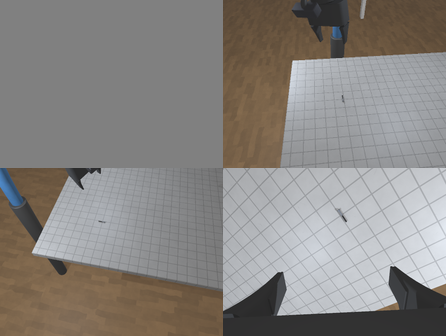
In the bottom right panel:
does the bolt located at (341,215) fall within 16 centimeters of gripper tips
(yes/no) no
